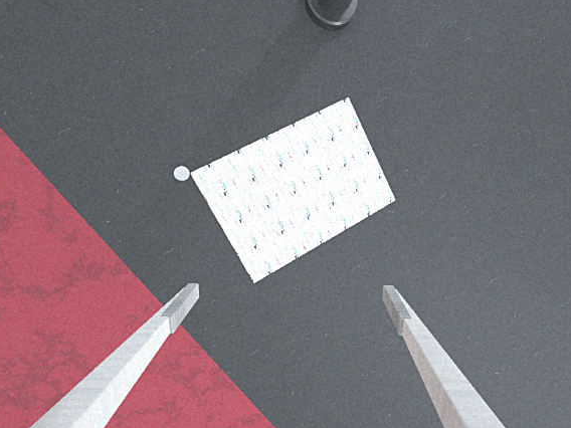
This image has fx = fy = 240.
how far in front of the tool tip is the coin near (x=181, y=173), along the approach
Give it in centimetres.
The coin near (x=181, y=173) is 24.6 centimetres ahead.
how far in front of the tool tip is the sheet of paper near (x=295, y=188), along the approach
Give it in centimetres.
The sheet of paper near (x=295, y=188) is 28.1 centimetres ahead.
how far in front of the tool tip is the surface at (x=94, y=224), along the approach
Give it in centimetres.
The surface at (x=94, y=224) is 21.3 centimetres ahead.
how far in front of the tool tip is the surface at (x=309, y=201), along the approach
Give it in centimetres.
The surface at (x=309, y=201) is 28.2 centimetres ahead.
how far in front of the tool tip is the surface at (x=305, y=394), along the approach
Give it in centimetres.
The surface at (x=305, y=394) is 23.0 centimetres ahead.
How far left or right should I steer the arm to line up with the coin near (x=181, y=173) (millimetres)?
From here, 190 millimetres left.
